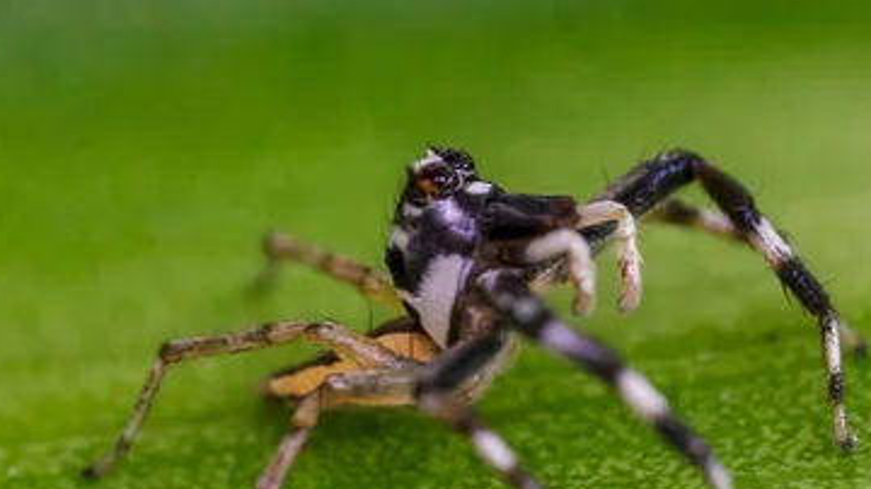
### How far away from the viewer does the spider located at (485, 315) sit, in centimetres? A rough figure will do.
5 cm

